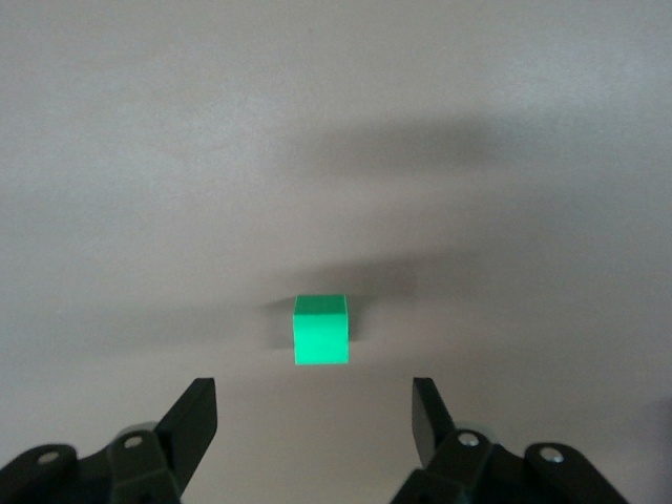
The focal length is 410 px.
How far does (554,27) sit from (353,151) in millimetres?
142

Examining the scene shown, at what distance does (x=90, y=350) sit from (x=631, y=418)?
0.42 m

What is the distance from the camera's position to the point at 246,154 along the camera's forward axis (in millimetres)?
262

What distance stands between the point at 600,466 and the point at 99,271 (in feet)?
1.37

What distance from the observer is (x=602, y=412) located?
31.6 cm

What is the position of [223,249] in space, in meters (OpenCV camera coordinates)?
(-0.079, -0.005, 0.279)

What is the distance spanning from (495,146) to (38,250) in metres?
0.32

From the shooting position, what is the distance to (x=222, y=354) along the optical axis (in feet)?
0.98

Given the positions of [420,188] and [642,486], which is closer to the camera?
[420,188]

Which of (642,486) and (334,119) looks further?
(642,486)

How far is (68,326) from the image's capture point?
0.958 feet

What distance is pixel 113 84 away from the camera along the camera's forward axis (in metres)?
0.25

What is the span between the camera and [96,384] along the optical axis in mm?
305

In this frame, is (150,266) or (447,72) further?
(150,266)

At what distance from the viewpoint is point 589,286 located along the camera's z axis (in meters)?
0.29

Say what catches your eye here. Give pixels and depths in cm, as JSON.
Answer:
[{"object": "green cube", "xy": [320, 329], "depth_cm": 25.2}]

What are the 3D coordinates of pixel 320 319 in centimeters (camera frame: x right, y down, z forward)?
(-1.1, 3.9, 25.1)

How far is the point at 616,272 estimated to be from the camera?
0.939ft
